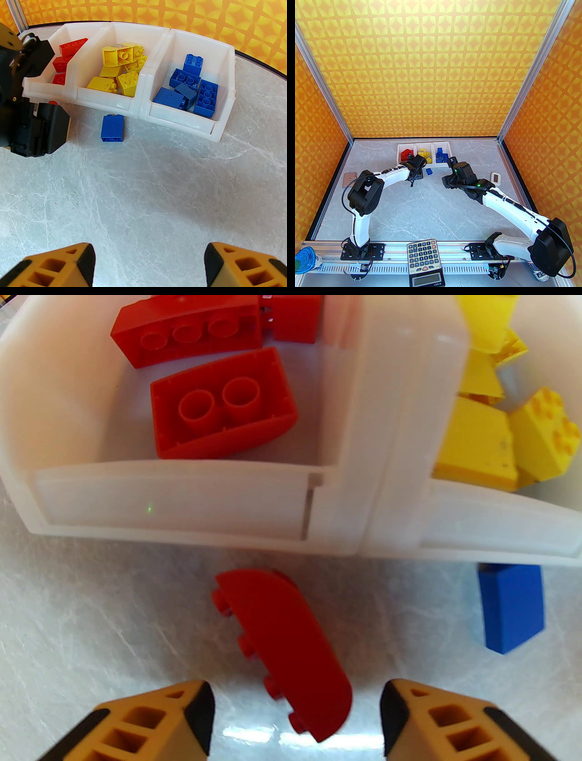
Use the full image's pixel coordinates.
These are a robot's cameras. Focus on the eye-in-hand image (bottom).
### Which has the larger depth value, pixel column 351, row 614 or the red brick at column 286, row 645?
pixel column 351, row 614

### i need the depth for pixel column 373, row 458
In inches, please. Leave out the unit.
2.4

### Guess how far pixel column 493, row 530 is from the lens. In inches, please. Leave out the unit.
3.0

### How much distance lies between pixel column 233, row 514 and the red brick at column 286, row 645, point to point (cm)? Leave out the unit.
3.9

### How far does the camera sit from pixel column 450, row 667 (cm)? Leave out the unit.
11.3

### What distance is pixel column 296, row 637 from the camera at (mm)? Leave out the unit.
82

